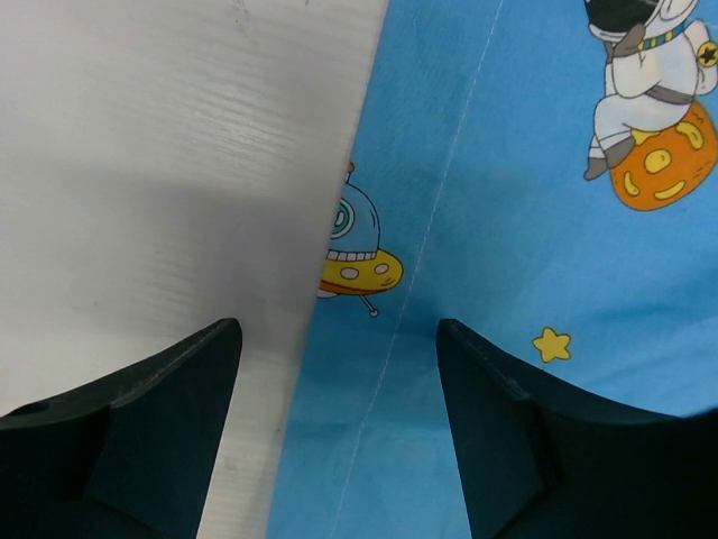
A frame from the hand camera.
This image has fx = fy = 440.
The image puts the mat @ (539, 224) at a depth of 5.6 inches.
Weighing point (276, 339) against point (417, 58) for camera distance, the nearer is point (417, 58).
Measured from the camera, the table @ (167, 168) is 5.0 inches away.
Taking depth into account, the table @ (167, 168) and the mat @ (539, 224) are 4.6 inches apart.
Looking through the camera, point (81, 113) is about 4.8 inches away.
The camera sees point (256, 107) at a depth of 4.9 inches.
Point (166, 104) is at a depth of 4.8 inches.
